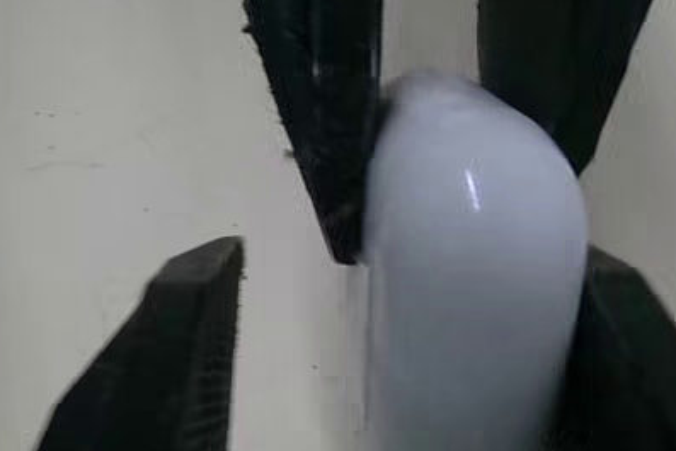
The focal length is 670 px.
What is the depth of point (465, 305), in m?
0.07
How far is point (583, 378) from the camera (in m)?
0.07
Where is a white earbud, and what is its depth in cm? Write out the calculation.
Pixel: (477, 235)
Opposite edges: (369, 300), (575, 311)
Apparent span = √((575 − 369)² + (311 − 300)²) = 206 px
Actual span ≈ 2.1 cm
Depth = focal length × actual span ÷ apparent span = 670 × 2.1 ÷ 206 = 6.8 cm
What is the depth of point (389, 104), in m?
0.08
